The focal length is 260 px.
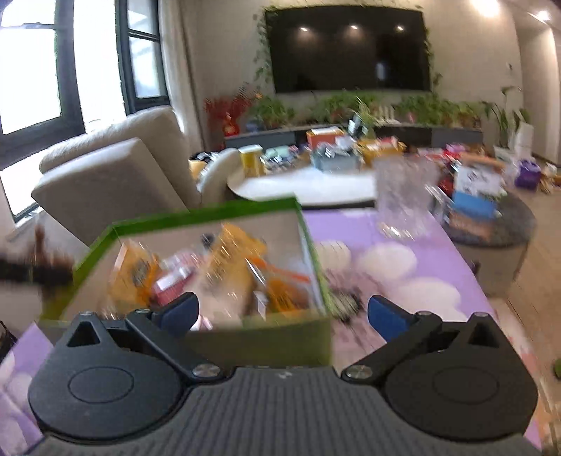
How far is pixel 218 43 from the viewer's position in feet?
6.444

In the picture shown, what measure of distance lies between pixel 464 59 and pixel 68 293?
3150mm

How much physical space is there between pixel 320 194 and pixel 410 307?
1.804 feet

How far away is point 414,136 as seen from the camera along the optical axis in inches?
81.60

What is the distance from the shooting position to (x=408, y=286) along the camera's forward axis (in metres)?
0.242

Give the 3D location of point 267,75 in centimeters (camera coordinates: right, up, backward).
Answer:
(-14.9, 145.8, -210.4)

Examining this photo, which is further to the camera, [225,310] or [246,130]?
[246,130]

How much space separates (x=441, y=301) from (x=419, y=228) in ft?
0.425

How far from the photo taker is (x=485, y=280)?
615 mm

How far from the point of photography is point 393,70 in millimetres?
1925

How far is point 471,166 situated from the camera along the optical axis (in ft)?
1.775

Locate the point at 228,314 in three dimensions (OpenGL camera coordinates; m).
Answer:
(-0.042, -0.063, -0.189)

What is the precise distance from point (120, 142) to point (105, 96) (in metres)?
1.247

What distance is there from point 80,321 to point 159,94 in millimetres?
2441

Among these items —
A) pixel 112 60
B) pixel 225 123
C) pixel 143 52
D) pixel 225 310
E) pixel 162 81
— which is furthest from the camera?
pixel 225 123

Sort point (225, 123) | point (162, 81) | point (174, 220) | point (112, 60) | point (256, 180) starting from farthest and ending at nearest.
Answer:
point (225, 123) → point (162, 81) → point (112, 60) → point (256, 180) → point (174, 220)

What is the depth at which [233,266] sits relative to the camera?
0.226m

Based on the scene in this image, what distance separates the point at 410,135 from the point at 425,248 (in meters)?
2.237

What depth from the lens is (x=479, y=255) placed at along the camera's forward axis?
583mm

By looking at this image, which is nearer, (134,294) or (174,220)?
(134,294)

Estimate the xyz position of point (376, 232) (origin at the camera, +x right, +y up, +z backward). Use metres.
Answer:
(0.128, 0.000, -0.342)

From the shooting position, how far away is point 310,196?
73.4 centimetres
